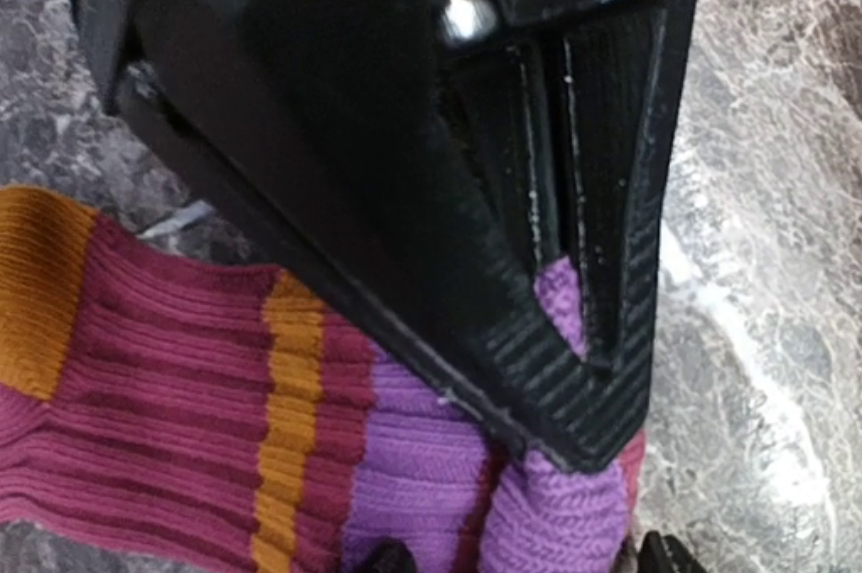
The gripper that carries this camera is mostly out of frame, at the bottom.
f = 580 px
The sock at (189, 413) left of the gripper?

Yep.

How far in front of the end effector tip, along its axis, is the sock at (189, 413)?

Looks like 15 millimetres.

